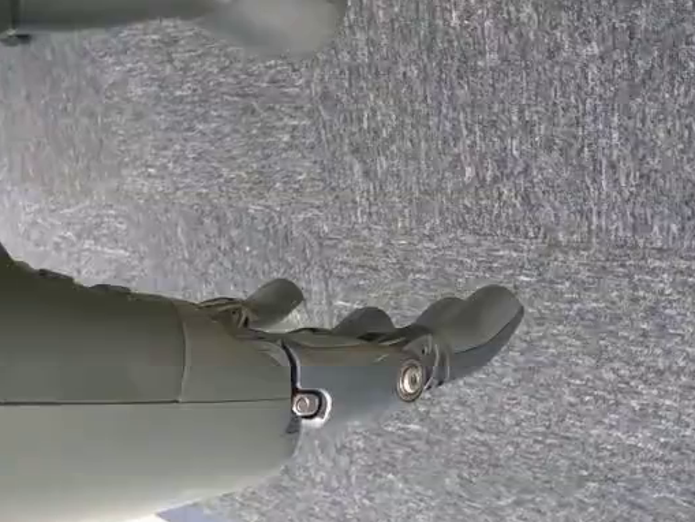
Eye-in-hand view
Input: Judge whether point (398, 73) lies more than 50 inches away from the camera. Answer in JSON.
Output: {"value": false}
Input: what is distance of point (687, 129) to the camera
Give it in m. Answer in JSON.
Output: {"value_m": 0.520}
